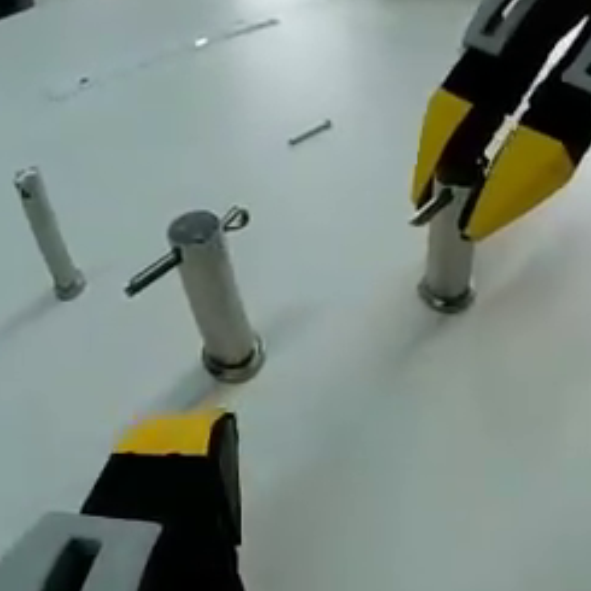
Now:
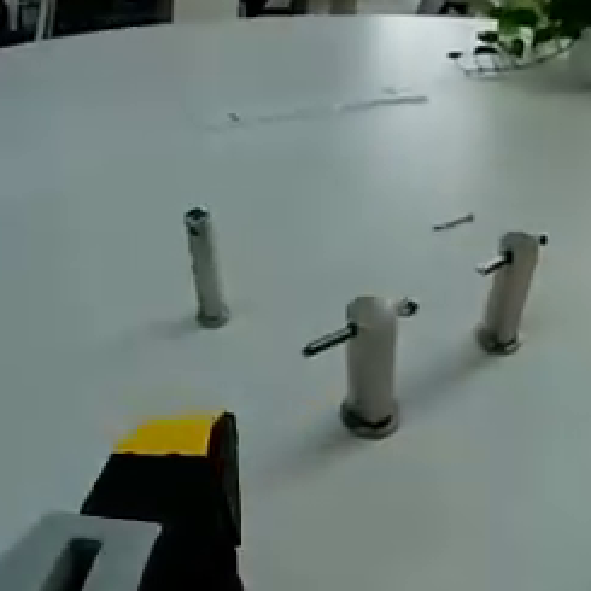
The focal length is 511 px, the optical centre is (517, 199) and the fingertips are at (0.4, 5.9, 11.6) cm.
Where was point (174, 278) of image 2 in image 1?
[29, 256]
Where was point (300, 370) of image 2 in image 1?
[156, 323]
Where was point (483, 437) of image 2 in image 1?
[362, 356]
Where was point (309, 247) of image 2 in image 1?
[161, 190]
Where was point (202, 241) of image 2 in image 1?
[35, 203]
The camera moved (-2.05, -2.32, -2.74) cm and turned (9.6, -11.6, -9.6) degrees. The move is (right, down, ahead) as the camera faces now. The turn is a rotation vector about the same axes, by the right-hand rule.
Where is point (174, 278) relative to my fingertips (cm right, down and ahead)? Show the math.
Same point in image 1: (29, 256)
Lens distortion: too large to triangulate
Depth by eye ≈ 25.0 cm
Right of the camera ≈ -20.3 cm
Down from the camera ≈ 4.7 cm
Offset = (right, down, depth) - fingertips = (-20.3, 4.7, 25.0) - (0.4, 5.9, 11.6) = (-20.7, -1.2, 13.4) cm
Would the fingertips close on that exact spot? no
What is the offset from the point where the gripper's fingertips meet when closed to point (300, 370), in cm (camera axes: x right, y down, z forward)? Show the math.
Same point in image 1: (156, 323)
Lens distortion: too large to triangulate
Depth by eye ≈ 22.3 cm
Right of the camera ≈ -10.6 cm
Down from the camera ≈ 8.3 cm
Offset = (right, down, depth) - fingertips = (-10.6, 8.3, 22.3) - (0.4, 5.9, 11.6) = (-11.0, 2.4, 10.7) cm
Would the fingertips close on that exact spot? no
